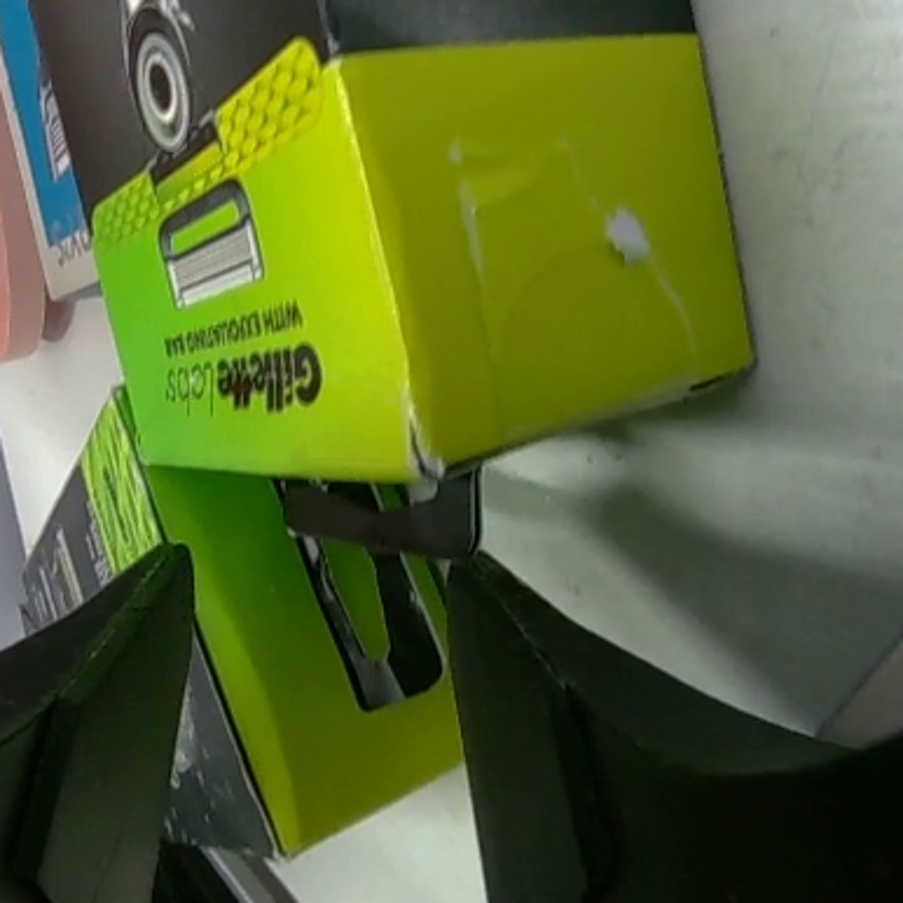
| distance from fingertips to the black-and-lime pack at (x=389, y=127) (mm) | 75 |
